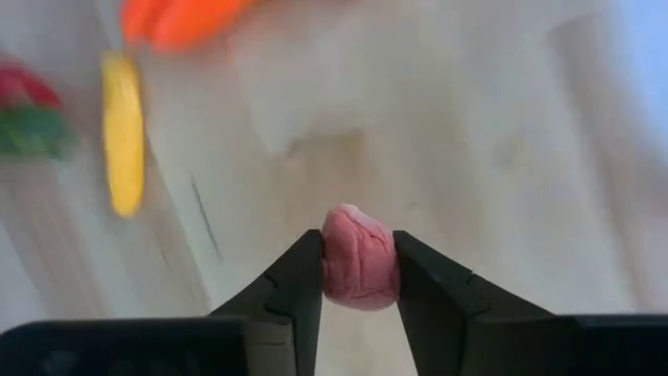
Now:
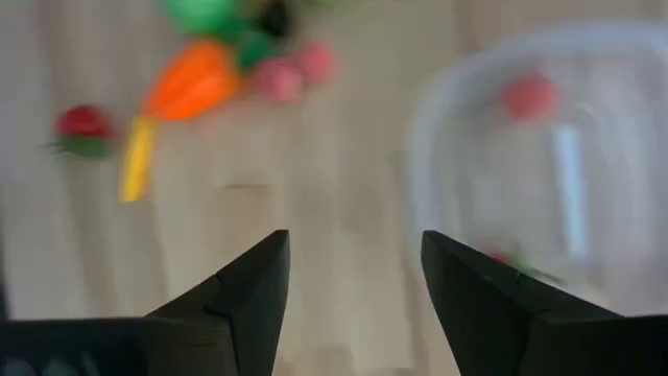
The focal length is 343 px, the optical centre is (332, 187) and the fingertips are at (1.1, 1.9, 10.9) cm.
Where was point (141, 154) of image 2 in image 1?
[127, 120]
